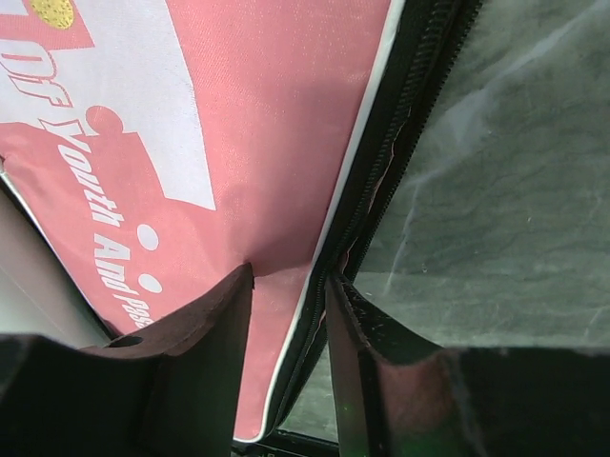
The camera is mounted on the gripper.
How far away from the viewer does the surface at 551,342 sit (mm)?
About 148 mm.
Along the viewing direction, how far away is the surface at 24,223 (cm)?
About 17.6 cm.
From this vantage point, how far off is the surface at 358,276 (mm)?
About 158 mm.
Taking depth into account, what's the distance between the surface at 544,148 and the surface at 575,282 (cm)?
About 5.5 cm.
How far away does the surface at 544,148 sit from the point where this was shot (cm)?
About 10.1 cm.
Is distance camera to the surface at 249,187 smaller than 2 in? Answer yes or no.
No.
